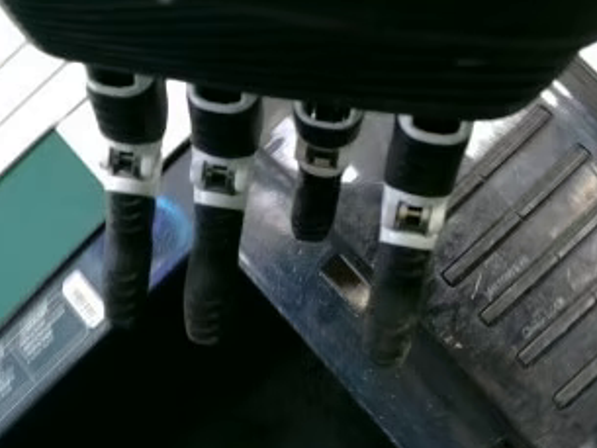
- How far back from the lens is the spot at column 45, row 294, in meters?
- It's about 0.283 m away.
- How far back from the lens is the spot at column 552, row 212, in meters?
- It's about 0.229 m away.
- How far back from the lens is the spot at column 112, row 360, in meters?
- It's about 0.319 m away.
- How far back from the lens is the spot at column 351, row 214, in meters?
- It's about 0.263 m away.
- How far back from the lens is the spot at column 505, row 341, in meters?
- It's about 0.225 m away.
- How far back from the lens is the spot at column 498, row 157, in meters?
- It's about 0.234 m away.
